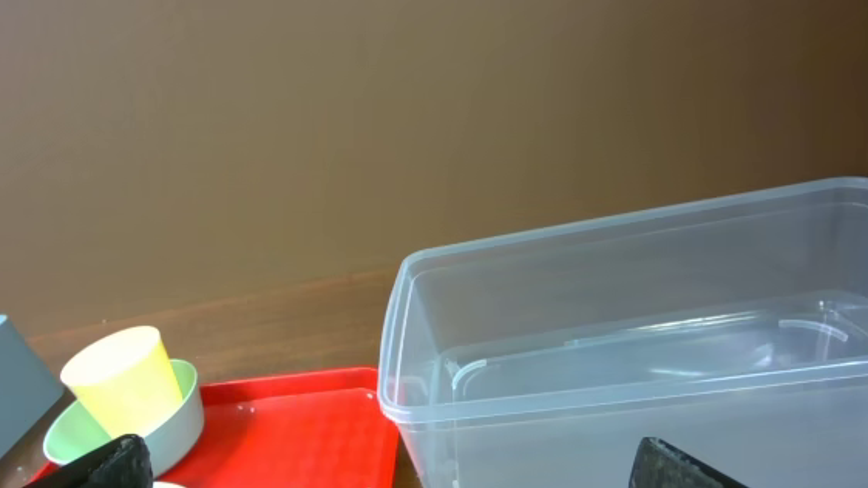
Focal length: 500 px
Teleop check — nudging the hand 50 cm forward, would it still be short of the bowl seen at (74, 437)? no
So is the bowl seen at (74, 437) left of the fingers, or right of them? That's left.
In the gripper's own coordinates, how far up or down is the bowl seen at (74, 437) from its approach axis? It's 20.6 cm down.
